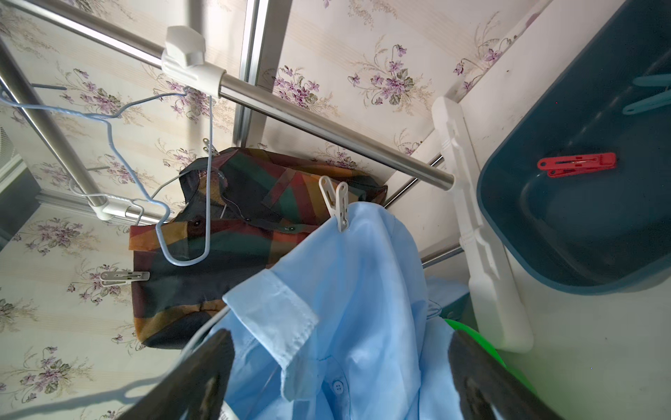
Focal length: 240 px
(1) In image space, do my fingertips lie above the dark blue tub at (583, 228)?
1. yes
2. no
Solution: 2
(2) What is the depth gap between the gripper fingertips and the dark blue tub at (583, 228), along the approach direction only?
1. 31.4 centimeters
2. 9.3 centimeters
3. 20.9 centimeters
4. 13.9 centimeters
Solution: 4
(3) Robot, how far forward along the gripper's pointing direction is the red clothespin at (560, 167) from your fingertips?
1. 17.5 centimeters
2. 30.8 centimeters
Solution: 1
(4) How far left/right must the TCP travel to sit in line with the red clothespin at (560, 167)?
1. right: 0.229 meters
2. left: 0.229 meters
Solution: 1
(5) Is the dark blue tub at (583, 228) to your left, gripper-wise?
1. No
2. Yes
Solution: 1
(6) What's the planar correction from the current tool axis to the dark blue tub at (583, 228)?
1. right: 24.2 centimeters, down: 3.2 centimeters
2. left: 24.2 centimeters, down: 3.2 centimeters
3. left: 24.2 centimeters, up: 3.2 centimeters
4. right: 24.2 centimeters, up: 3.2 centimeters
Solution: 1
